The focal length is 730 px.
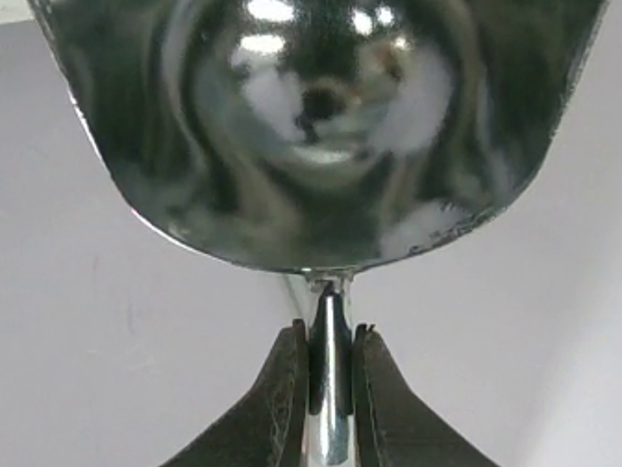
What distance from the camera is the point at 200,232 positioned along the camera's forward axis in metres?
0.109

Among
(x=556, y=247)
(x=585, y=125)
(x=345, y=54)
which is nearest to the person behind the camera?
(x=345, y=54)

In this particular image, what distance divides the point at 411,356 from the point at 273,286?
6.87 inches

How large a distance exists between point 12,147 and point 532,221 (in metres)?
0.465

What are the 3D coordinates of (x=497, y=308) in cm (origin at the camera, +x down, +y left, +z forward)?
(7.3, -18.2, 69.7)

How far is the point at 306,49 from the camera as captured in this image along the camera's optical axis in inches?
3.69

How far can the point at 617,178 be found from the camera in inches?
23.10

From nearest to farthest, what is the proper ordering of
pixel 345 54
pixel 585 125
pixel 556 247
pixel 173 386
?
pixel 345 54, pixel 585 125, pixel 556 247, pixel 173 386

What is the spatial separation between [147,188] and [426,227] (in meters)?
0.041

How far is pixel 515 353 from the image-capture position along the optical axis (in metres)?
0.698

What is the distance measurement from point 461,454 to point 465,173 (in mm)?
39

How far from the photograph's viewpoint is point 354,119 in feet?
0.320

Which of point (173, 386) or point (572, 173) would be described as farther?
point (173, 386)

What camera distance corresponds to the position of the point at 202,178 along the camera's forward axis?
0.104 meters

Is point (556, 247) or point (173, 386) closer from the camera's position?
point (556, 247)

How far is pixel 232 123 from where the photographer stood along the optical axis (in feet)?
0.325

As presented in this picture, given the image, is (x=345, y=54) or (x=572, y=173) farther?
(x=572, y=173)

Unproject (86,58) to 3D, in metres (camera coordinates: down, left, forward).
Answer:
(-0.023, 0.029, 0.095)

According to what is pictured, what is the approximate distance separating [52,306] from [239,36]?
595 millimetres

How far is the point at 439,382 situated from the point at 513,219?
0.212m

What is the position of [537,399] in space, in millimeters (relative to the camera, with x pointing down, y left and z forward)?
(162, -222, 698)

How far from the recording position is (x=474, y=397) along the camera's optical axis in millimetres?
745

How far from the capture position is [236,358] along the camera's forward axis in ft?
2.534
